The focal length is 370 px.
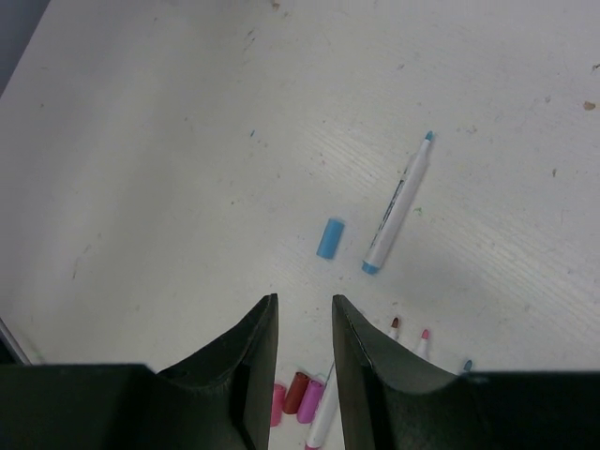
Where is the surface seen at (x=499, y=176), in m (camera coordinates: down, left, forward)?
(-0.037, -0.131, 0.251)

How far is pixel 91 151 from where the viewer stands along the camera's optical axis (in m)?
0.400

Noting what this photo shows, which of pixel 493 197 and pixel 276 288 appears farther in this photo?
pixel 276 288

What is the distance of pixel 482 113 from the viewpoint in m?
0.258

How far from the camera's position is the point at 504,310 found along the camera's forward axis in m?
0.242

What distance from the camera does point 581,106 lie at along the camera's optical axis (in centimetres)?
23.6

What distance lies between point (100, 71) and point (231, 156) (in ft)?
0.686

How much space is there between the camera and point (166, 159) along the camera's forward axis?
359mm

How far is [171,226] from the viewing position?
35.0 cm

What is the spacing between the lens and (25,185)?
0.437m

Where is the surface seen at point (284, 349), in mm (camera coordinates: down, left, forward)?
(95, 19, 297)

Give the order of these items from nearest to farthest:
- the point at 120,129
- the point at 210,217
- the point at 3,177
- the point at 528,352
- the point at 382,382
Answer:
the point at 382,382 → the point at 528,352 → the point at 210,217 → the point at 120,129 → the point at 3,177

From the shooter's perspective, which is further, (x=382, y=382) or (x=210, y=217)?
(x=210, y=217)

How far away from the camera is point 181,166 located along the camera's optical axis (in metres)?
0.351

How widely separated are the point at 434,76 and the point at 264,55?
0.491ft

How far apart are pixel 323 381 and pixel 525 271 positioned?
0.537 ft

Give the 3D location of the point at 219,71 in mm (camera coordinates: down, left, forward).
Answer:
(-149, 82, 344)

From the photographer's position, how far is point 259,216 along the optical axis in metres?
0.315

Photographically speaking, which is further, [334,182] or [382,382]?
[334,182]

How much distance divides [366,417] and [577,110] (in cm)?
25.7

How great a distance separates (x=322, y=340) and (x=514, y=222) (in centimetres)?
16.1

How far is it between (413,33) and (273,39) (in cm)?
12.2

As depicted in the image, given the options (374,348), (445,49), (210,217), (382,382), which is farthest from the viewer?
(210,217)
